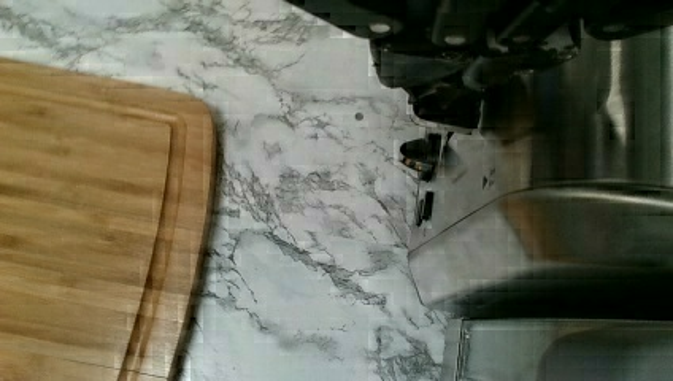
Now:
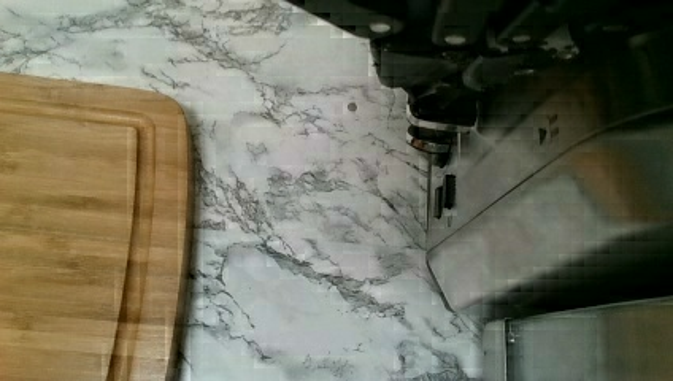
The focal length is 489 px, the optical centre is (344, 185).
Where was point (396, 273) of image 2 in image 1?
[382, 267]
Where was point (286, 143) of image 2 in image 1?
[297, 145]
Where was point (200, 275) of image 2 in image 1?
[215, 253]
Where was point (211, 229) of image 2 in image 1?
[228, 215]
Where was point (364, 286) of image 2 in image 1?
[353, 276]
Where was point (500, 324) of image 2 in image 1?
[459, 322]
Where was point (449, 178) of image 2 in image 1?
[429, 194]
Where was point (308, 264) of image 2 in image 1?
[307, 253]
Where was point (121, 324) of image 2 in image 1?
[146, 290]
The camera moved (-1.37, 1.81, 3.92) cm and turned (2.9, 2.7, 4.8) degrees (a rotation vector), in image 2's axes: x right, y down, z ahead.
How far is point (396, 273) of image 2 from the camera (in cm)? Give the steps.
Same point in image 1: (382, 267)
Lens distortion: small
Corrected for the turn = (382, 267) rotated by (-2.9, -2.7, -4.8) degrees = (367, 290)
Shift in x = 367 - 396 = -29 px
Pixels from centre = 367 - 344 = 23 px
Depth = (focal length * move right - pixels from centre * move ahead) / shift = (489 * (-1.37) - 23 * 3.92) / (-29) = (-669.93 - 90.16) / (-29) = -760.09 / (-29) = 26.2 cm
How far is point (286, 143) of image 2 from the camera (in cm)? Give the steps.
Same point in image 1: (297, 145)
Lens distortion: small
Corrected for the turn = (297, 145) rotated by (-2.9, -2.7, -4.8) degrees = (272, 175)
Shift in y = 175 - 143 = 32 px
Pixels from centre = 175 - 185 = -10 px
Depth = (focal length * move down - pixels from centre * move ahead) / shift = (489 * 1.81 - (-10) * 3.92) / 32 = (885.09 - (-39.2)) / 32 = 924.29 / 32 = 28.9 cm
